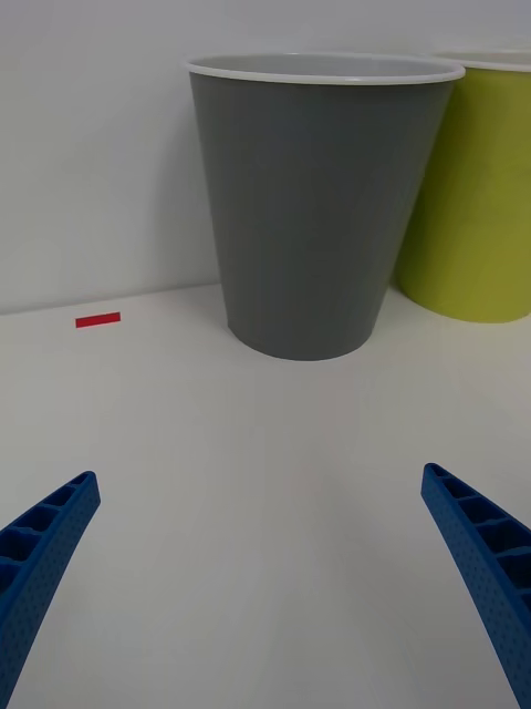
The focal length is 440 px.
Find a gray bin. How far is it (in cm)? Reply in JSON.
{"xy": [312, 193], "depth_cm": 30.4}
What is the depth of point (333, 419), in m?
0.353
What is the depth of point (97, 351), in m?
0.418
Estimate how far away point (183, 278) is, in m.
0.512
